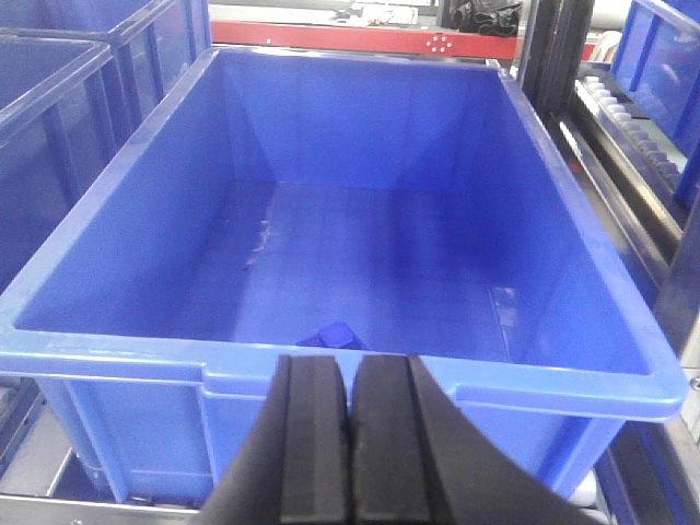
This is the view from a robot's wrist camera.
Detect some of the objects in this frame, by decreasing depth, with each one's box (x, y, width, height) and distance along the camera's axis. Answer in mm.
- blue plastic bin: [611, 0, 89, 208], 960 mm
- blue plastic bin: [0, 0, 211, 145], 765 mm
- blue plastic bin: [0, 49, 686, 452], 675 mm
- blue plastic bin: [0, 36, 116, 255], 533 mm

